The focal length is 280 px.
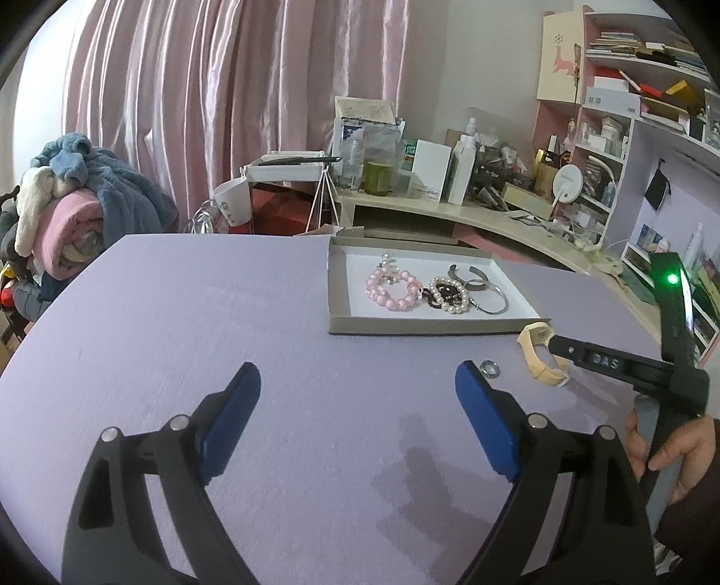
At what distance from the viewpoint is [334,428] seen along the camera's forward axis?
0.659 feet

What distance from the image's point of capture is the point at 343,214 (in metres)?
0.733

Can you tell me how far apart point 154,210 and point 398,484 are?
115.9 centimetres

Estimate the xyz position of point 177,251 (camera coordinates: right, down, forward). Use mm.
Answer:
(-310, -72, 394)

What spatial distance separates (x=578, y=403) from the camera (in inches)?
8.88

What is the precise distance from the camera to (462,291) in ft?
1.181

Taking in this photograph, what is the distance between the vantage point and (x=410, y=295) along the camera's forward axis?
1.160ft

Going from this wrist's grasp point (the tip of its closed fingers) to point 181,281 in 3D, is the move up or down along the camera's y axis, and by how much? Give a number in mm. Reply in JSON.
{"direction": "up", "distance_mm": 51}

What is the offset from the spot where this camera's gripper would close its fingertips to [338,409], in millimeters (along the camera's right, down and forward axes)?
(-17, 62, 86)

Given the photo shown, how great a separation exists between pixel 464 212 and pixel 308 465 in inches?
32.50

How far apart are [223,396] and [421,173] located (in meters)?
0.849

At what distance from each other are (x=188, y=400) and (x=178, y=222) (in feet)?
3.606

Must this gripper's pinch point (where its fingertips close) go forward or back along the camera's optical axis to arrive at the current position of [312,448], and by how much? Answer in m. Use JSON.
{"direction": "forward", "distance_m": 0.054}

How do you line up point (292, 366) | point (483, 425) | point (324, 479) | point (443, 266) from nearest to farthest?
point (483, 425) → point (324, 479) → point (292, 366) → point (443, 266)

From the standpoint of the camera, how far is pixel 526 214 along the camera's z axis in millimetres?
883

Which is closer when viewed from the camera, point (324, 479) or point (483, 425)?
point (483, 425)

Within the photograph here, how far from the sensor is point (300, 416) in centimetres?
20.6

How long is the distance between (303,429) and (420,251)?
340 millimetres

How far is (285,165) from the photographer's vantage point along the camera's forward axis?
24.53 inches

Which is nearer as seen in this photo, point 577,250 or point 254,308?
point 254,308

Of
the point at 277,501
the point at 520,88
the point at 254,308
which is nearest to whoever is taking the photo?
the point at 277,501

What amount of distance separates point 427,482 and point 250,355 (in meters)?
0.195

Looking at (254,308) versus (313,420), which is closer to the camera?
(313,420)

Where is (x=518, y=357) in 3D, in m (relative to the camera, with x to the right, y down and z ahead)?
(0.189, 0.076, 0.283)

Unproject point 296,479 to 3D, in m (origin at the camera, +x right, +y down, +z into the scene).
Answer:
(-0.044, 0.132, 0.162)

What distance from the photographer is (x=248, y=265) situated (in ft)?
1.248

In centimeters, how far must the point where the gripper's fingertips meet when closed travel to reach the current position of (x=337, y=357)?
13.7
